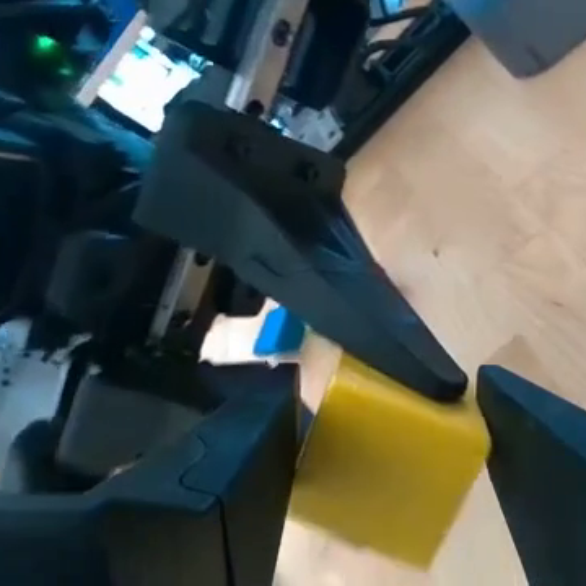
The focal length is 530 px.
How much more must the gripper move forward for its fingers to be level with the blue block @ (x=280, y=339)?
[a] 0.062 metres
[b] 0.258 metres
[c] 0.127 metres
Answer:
b
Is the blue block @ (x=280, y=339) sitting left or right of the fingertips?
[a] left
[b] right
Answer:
a
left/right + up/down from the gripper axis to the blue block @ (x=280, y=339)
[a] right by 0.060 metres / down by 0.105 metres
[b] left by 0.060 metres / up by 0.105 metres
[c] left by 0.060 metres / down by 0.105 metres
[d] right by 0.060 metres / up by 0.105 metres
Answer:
c
